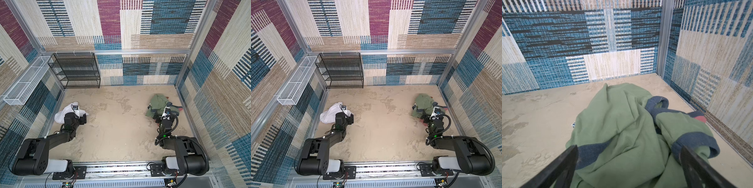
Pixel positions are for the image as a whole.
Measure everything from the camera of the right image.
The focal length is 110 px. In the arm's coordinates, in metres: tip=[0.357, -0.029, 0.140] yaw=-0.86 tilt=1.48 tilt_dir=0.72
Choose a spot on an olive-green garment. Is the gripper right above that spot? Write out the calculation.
Olive-green garment: pixel (626, 126)
Spot straight below the gripper: (629, 173)
Gap right in the picture ≈ -0.003 m
Gap up in the picture ≈ 0.047 m
Picture right, in the arm's axes = (cos(yaw), sin(yaw)) = (cos(-0.86), sin(-0.86)) = (0.652, -0.758)
Picture up, in the arm's axes = (-sin(yaw), cos(yaw)) = (0.758, 0.652)
Move = gap right · picture right + gap up · picture up = -0.003 · (0.652, -0.758) + 0.047 · (0.758, 0.652) = (0.034, 0.033) m
Target = tip + move = (0.357, -0.029) + (0.034, 0.033) = (0.391, 0.004) m
Length of the move = √(0.034² + 0.033²) = 0.047 m
Lined up (within 0.02 m)? 0.047 ≥ 0.02, so no
